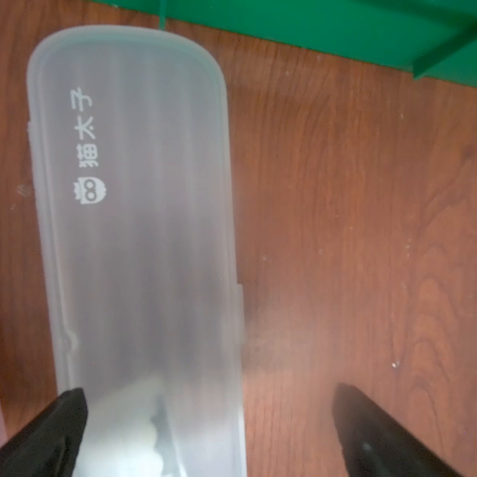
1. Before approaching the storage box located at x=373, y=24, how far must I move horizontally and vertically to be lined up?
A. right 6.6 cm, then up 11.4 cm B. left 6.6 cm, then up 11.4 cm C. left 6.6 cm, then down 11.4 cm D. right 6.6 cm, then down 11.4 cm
A.
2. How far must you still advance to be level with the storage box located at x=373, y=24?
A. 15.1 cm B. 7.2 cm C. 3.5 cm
B.
